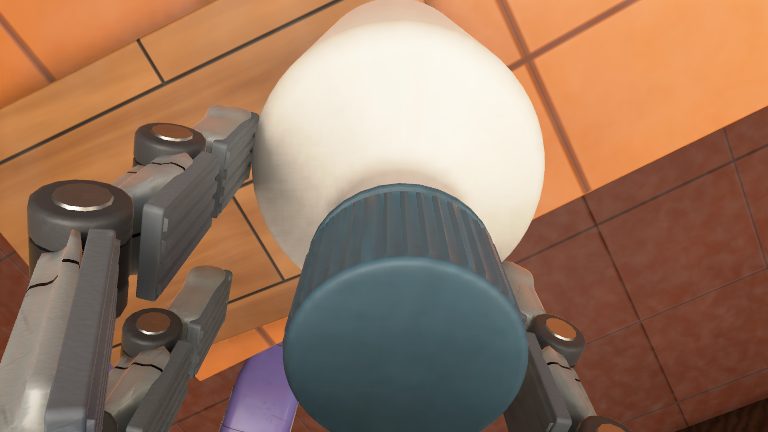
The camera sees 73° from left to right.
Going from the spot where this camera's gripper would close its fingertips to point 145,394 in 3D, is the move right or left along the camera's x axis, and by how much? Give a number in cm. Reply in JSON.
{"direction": "left", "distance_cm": 4.9}

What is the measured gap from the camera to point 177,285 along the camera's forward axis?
39.6 cm

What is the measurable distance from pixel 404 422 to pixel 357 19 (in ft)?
0.41

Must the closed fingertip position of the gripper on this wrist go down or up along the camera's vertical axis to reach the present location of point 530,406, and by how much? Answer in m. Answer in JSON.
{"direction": "down", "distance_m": 0.024}

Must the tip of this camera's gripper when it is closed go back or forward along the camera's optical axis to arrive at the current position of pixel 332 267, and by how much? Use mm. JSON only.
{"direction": "back", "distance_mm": 77}

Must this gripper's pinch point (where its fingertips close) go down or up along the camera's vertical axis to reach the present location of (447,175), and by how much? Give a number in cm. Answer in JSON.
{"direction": "up", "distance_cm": 2.9}

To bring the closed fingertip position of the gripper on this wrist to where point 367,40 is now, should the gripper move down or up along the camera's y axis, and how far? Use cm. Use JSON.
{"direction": "up", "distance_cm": 6.4}

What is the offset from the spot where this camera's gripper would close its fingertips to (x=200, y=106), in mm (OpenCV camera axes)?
(-112, -91, 184)

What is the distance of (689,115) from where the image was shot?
355 mm

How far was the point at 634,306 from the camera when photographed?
1500 millimetres

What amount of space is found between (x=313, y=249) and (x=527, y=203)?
0.07 m

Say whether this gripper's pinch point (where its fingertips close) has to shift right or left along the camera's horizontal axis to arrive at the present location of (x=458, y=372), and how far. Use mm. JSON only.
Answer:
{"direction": "right", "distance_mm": 18}

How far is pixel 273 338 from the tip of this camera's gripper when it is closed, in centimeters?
31.0

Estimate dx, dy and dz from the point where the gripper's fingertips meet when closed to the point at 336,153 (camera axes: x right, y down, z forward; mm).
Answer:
(-5, -35, -31)

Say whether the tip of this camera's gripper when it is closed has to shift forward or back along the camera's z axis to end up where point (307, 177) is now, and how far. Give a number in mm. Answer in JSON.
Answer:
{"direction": "back", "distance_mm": 26}

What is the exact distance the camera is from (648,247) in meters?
1.42

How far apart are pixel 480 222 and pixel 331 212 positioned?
2.8cm

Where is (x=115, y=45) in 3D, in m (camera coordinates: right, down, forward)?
(-0.174, -0.111, 0.339)

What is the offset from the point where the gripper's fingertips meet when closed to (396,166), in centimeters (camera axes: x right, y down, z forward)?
(0.9, -3.1, -3.9)

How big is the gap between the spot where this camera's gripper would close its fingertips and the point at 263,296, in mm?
264
